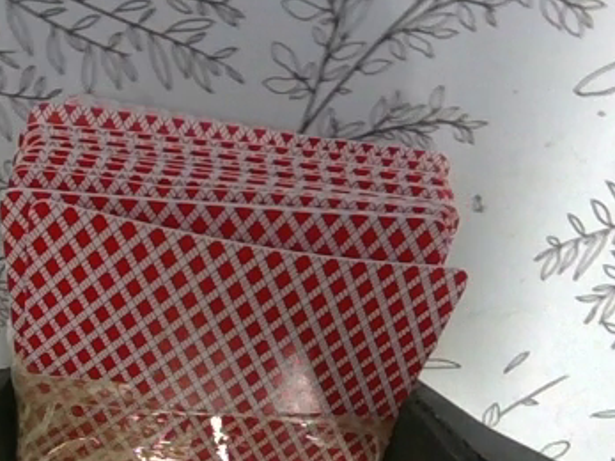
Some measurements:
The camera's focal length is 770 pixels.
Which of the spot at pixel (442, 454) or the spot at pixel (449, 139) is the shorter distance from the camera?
The nearer one is the spot at pixel (442, 454).
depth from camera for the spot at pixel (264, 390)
Roughly 0.122 m.
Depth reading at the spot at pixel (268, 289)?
About 0.113 m from the camera.
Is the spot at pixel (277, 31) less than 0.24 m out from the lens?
Yes
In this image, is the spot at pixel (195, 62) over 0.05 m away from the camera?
Yes
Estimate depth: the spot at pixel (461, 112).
It's about 0.127 m away.
